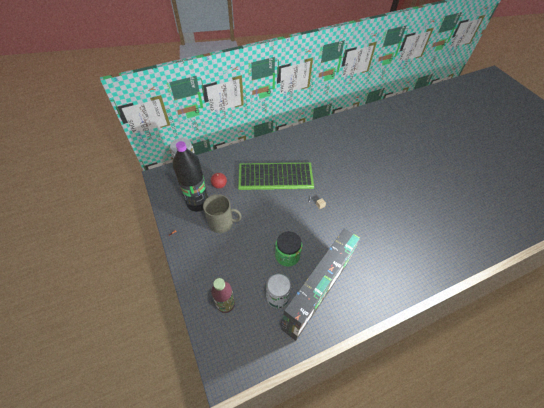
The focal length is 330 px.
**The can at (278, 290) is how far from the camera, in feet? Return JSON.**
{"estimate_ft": 3.1}

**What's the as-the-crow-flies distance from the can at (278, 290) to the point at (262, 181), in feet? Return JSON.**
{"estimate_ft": 1.6}

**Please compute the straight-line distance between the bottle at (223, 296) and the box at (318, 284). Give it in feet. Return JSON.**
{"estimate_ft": 0.9}

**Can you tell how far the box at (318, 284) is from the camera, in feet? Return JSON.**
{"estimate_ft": 2.9}

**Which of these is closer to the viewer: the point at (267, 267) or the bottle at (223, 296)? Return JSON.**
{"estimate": "bottle at (223, 296)"}

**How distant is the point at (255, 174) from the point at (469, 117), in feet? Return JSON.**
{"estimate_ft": 3.6}

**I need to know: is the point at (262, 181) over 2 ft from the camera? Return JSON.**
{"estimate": true}

